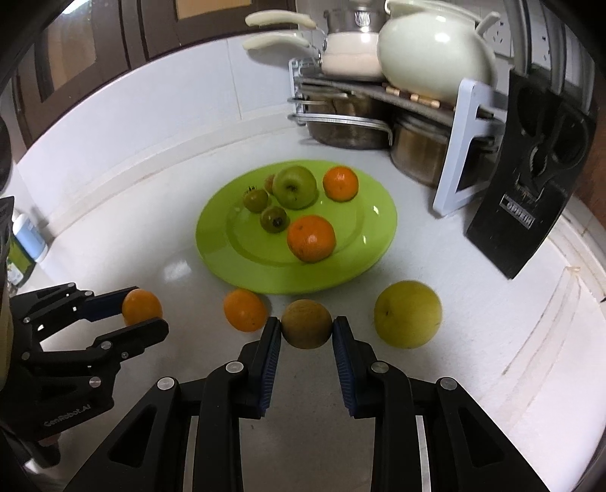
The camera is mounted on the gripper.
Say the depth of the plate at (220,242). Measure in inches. The depth is 9.1 inches.
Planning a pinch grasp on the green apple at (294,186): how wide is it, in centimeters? About 5.1 centimeters, judging by the image.
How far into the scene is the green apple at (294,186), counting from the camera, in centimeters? Depth: 24.0 centimeters.
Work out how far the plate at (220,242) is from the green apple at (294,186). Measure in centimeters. ~9.8 centimeters
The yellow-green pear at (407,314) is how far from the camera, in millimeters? Roughly 137 millimeters from the viewpoint.
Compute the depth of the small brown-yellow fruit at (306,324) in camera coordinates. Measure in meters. It's roughly 0.115 meters from the lens.
